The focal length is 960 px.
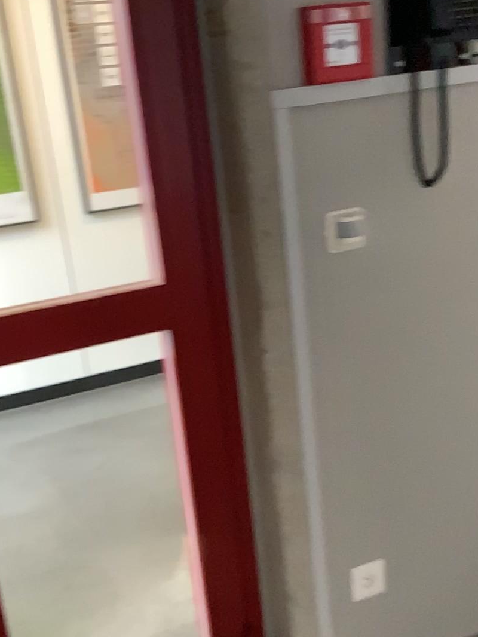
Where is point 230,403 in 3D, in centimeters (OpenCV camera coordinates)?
(-2, 17, 195)

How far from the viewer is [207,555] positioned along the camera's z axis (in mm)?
1991

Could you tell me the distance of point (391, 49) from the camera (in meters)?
1.85

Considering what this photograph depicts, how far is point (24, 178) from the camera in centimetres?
437

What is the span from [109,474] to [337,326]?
196 cm

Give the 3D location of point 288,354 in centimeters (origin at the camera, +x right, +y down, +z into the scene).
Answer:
(10, 7, 190)

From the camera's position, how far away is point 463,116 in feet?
6.67

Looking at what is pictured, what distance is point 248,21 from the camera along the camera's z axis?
1772 mm

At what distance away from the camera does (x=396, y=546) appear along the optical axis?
2.19 metres

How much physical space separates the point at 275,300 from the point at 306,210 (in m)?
0.19

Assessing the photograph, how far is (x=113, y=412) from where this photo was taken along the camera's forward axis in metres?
4.40

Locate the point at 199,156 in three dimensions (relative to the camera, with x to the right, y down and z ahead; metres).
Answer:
(-0.07, -0.30, 1.83)

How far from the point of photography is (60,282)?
176 inches

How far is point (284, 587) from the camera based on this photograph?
203 centimetres
